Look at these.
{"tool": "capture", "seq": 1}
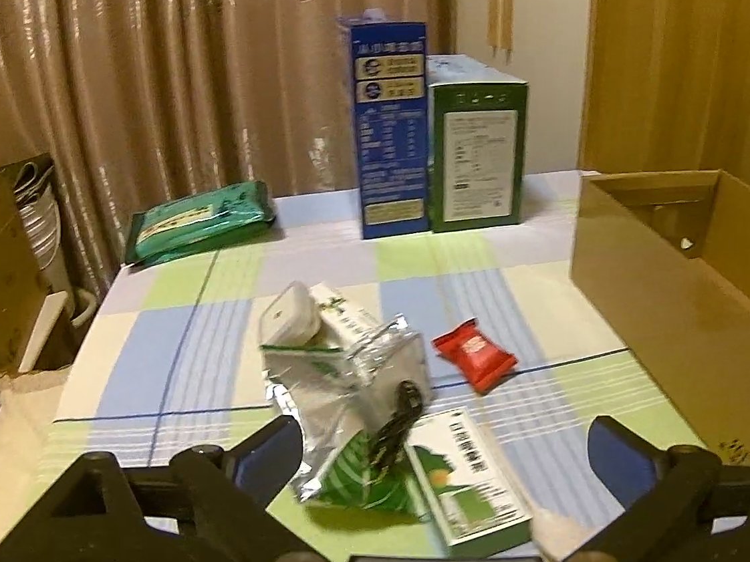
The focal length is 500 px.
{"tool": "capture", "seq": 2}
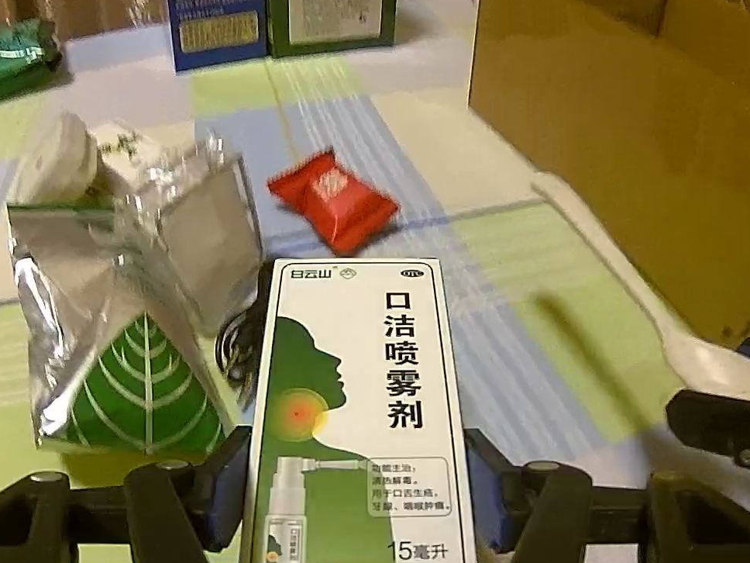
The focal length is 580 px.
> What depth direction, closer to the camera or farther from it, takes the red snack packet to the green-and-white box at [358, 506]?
closer
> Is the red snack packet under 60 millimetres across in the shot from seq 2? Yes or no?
yes
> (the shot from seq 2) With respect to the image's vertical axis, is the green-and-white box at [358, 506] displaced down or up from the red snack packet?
down
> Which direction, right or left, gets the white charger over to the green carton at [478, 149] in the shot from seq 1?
right
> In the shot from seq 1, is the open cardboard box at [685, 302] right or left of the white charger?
right
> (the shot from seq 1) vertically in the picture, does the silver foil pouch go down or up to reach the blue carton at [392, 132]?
up
